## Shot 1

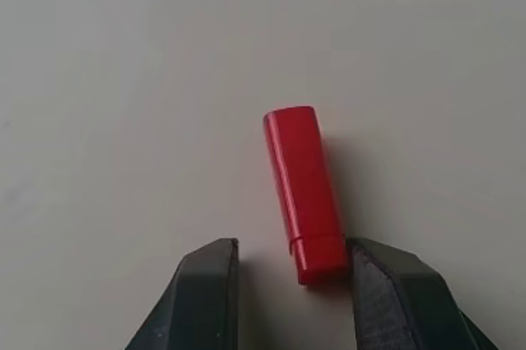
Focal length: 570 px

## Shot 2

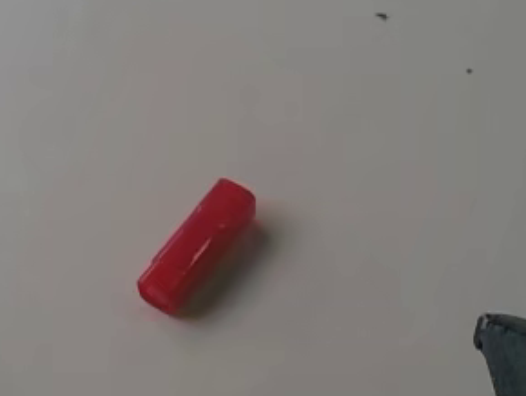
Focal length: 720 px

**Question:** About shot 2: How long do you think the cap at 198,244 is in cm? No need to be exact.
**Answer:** 3 centimetres.

